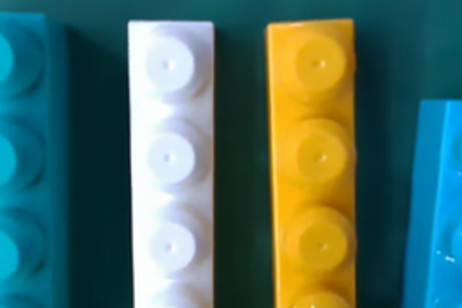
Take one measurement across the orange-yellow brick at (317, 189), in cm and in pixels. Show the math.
Real size ≈ 3.1 cm
Edge pixels: (272, 190), (355, 189)
Size in pixels = √((355 - 272)² + (190 - 189)²) = 83 px
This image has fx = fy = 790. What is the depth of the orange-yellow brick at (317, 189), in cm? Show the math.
Depth = focal length · real size / size in pixels = 790 · 3.1 / 83 = 29.5 cm
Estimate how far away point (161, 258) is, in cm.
28.6
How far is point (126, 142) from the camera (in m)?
0.32
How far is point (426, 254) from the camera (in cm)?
29.4
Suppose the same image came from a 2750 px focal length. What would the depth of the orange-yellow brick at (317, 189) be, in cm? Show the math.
Depth = focal length · real size / size in pixels = 2750 · 3.1 / 83 = 102.7 cm
